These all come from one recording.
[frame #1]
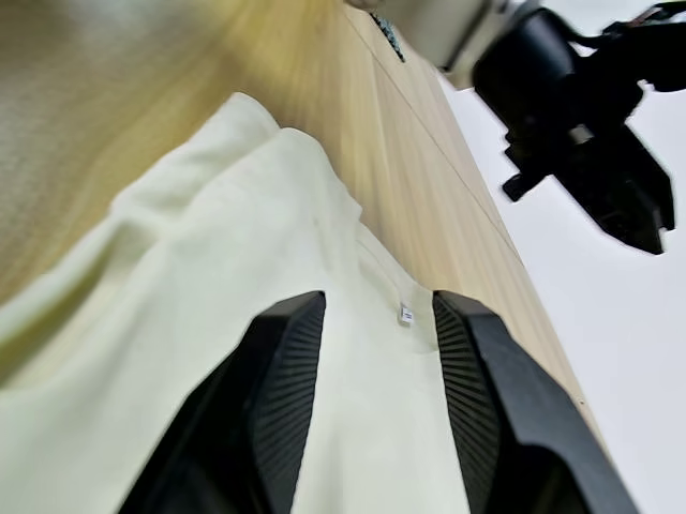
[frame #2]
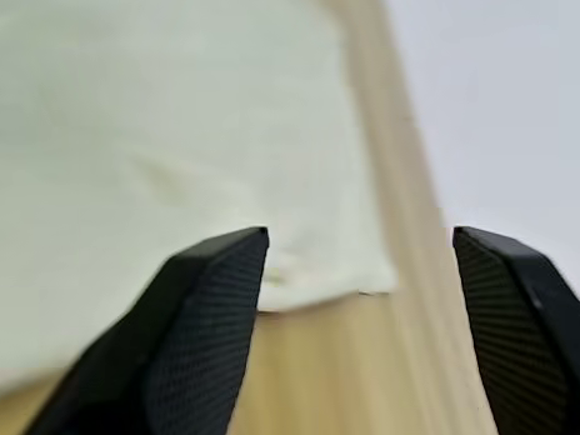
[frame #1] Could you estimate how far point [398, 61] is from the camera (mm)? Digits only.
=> 618
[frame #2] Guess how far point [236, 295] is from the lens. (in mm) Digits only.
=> 83
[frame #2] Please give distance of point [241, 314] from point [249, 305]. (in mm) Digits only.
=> 5
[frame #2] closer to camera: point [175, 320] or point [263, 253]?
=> point [175, 320]
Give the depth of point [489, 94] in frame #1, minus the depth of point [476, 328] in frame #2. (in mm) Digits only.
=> 132
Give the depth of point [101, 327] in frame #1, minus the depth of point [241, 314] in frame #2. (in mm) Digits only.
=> 40
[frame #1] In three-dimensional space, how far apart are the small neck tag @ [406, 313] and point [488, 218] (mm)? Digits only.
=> 430
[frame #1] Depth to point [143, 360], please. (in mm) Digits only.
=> 132
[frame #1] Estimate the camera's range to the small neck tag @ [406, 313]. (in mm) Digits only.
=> 280
